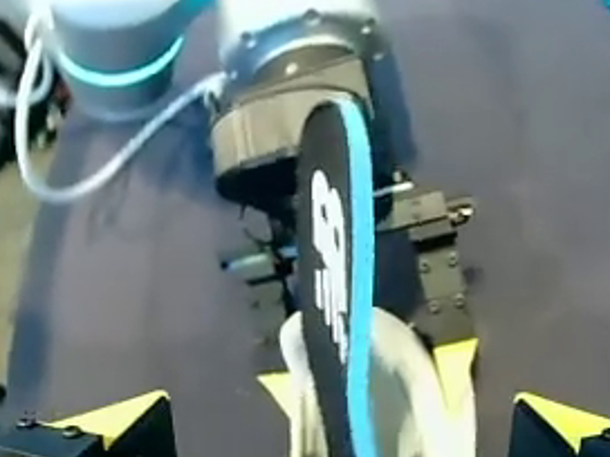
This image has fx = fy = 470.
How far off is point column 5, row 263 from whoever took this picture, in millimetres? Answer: 1757
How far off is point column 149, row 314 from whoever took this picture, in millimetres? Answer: 360
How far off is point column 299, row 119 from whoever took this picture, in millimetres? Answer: 170
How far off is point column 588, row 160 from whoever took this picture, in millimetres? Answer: 289
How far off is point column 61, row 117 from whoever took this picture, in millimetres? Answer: 1958
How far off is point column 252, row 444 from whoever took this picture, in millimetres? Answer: 281
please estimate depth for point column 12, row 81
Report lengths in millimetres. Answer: 2122
